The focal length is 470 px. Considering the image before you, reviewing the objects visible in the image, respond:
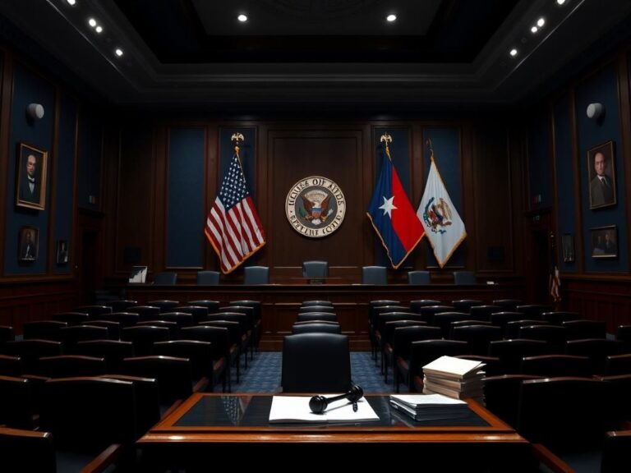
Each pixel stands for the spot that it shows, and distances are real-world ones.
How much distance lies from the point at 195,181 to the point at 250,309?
17.4 feet

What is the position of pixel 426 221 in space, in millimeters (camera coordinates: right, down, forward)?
(2417, -330, 10133)

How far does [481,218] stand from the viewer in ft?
33.9

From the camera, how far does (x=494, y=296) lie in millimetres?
7664

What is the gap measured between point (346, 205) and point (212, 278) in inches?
131

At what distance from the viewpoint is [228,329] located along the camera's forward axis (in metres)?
4.44

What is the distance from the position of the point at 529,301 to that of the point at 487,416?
9.29 meters

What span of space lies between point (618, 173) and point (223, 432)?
775cm

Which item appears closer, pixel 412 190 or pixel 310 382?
pixel 310 382

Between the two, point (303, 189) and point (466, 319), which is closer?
point (466, 319)

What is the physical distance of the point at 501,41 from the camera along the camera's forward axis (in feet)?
27.2

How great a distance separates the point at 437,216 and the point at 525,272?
90.5 inches

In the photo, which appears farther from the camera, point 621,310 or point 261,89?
point 261,89

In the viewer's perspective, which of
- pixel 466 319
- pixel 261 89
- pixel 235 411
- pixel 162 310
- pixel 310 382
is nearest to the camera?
pixel 235 411

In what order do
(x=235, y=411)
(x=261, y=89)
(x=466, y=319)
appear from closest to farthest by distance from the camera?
(x=235, y=411), (x=466, y=319), (x=261, y=89)

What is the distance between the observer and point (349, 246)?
10242mm

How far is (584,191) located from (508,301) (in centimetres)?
312

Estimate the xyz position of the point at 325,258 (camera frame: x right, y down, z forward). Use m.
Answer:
(0.22, 0.48, 10.21)

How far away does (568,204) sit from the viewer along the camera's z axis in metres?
8.71

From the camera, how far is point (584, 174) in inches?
321

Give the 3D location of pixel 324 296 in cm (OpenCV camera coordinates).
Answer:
(15, 94, 730)

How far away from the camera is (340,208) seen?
33.8 feet

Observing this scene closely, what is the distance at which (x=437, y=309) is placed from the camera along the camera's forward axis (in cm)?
566
